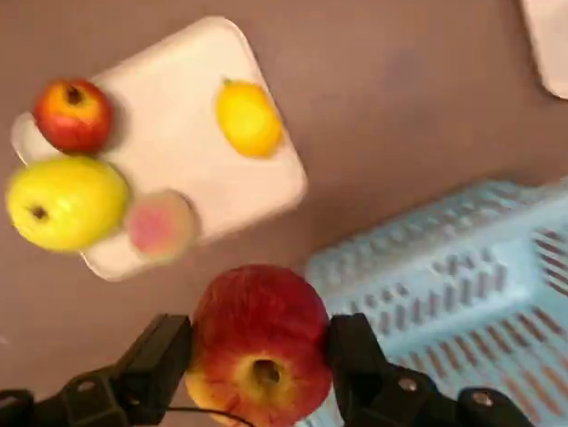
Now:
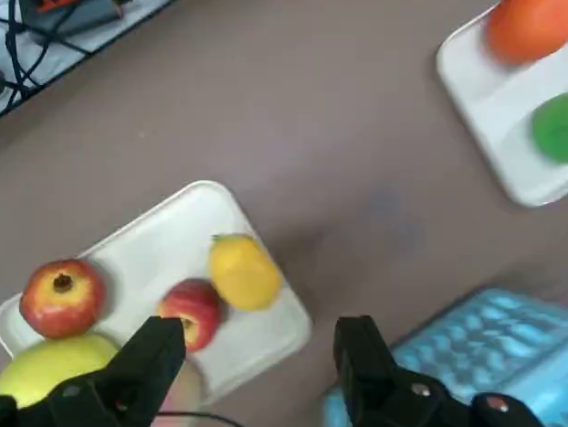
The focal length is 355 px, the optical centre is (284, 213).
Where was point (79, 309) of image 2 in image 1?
[91, 127]
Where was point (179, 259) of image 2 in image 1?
[188, 100]
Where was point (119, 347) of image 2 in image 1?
[126, 178]
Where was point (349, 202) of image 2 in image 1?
[366, 64]
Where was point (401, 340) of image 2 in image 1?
[392, 215]
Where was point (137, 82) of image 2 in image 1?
out of view
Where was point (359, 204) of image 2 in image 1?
[376, 68]
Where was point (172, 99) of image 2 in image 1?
out of view
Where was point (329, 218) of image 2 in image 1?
[342, 80]
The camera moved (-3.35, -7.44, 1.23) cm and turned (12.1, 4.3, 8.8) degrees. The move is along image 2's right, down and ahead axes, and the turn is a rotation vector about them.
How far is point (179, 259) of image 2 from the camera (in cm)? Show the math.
In image 1: (188, 100)
Lens distortion: small
With the camera's turn undone = (188, 100) rotated by (-12.1, -4.3, -8.8) degrees = (153, 194)
Parallax in y = 194 - 259 = -65 px
Pixels from centre = 194 - 213 = -19 px
Depth = (focal length * move down - pixels from centre * move ahead) / parallax = (355 * (-7.44) - (-19) * 1.23) / (-65) = (-2641.2 - (-23.37)) / (-65) = -2617.83 / (-65) = 40.3 cm
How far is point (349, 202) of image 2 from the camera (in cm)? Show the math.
In image 1: (366, 64)
Lens distortion: small
With the camera's turn undone = (366, 64) rotated by (-12.1, -4.3, -8.8) degrees = (318, 139)
Parallax in y = 139 - 202 = -63 px
Pixels from centre = 139 - 213 = -74 px
Depth = (focal length * move down - pixels from centre * move ahead) / parallax = (355 * (-7.44) - (-74) * 1.23) / (-63) = (-2641.2 - (-91.02)) / (-63) = -2550.18 / (-63) = 40.5 cm
